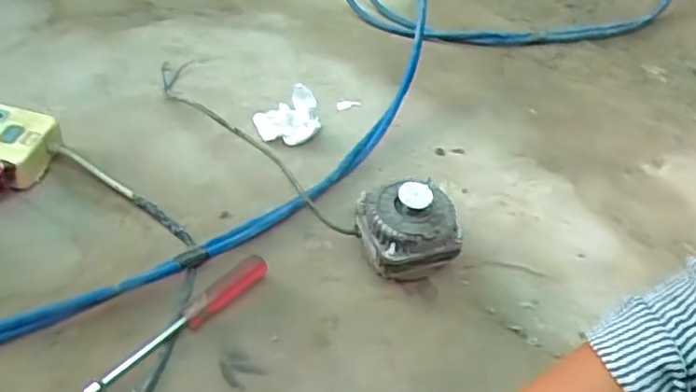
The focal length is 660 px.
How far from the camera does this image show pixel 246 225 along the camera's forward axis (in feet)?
2.002

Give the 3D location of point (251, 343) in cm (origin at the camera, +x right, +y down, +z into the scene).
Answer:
(-7.9, 12.1, 54.1)

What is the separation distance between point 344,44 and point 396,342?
0.440 meters

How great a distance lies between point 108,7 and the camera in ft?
2.724

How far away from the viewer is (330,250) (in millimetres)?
626

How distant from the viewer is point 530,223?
0.677 metres

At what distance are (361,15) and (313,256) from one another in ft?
1.350

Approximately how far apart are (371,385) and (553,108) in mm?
436

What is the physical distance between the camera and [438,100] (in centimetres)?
78.3

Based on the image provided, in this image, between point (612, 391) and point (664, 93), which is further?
point (664, 93)

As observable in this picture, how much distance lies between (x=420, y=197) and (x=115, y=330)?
0.902 feet

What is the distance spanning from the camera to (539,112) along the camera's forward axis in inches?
30.95

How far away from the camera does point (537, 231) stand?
0.670 metres

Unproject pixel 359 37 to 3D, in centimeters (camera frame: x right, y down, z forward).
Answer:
(1.5, -20.7, 86.2)

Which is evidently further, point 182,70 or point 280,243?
point 182,70

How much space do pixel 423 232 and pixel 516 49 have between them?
41.2cm

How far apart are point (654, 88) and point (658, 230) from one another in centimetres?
27.9

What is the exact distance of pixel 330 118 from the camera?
734mm

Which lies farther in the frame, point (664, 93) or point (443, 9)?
point (443, 9)

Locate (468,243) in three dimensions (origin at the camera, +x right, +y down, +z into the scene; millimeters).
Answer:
(118, 46, 644)

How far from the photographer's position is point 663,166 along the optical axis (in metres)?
0.735

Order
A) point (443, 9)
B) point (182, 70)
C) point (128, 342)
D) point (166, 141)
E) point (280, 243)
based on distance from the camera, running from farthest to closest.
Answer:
point (443, 9), point (182, 70), point (166, 141), point (280, 243), point (128, 342)

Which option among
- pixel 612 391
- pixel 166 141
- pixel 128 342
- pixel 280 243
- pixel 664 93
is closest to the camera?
pixel 612 391
